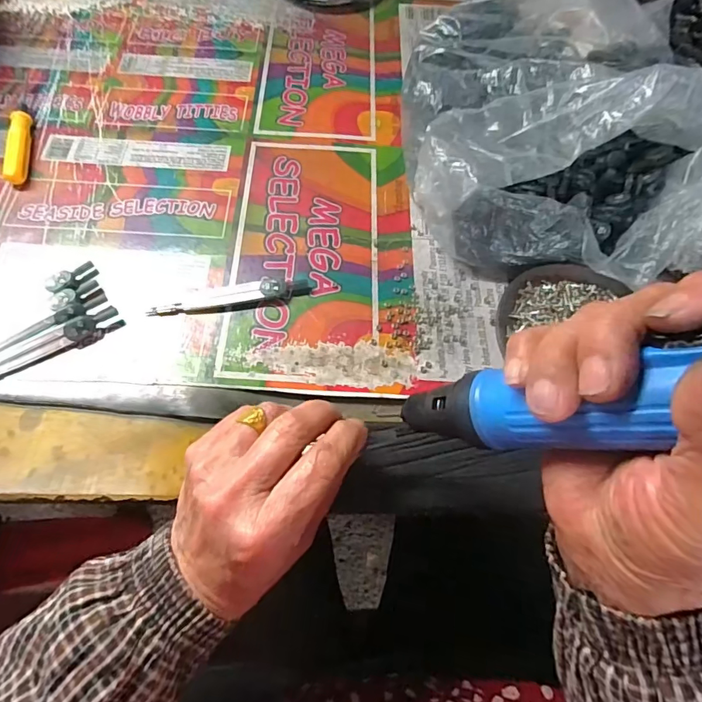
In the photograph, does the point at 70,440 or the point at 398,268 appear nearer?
the point at 70,440

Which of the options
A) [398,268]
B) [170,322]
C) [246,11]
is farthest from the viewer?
[246,11]

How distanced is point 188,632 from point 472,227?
0.950 feet

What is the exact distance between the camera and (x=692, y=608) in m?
0.17

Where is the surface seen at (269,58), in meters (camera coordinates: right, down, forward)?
(-0.081, -0.290, 0.426)

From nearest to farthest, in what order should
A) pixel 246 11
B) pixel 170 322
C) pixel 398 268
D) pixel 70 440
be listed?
1. pixel 70 440
2. pixel 170 322
3. pixel 398 268
4. pixel 246 11

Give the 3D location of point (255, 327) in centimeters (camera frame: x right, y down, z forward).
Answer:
(-6.7, -1.7, 31.4)

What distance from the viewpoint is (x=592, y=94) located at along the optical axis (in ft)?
1.08

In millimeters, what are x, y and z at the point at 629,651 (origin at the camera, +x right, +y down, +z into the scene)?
(105, 113, 190)

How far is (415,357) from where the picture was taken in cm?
31.7

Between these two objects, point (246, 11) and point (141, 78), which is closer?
point (141, 78)

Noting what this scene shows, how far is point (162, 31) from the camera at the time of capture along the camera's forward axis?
1.405 ft

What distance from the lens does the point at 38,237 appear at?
0.33 meters

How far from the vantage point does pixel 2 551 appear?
24.48 inches

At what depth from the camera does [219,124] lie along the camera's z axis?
15.25 inches

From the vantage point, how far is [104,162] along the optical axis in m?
0.36

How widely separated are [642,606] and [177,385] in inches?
9.86

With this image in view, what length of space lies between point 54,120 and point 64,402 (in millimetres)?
261

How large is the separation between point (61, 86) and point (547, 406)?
0.48 metres

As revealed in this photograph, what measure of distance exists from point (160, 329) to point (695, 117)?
40.2 cm

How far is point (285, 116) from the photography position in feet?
1.30

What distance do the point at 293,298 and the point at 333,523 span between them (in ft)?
2.20

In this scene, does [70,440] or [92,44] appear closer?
[70,440]
